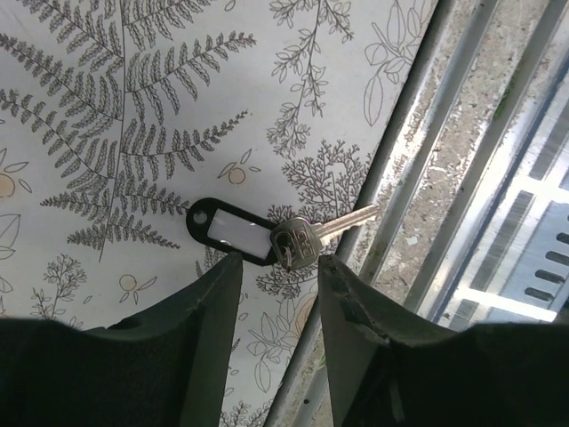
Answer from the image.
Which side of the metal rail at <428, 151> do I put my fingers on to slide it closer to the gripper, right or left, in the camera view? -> right
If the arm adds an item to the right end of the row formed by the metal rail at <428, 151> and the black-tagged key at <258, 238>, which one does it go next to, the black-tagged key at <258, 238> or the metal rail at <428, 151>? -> the metal rail
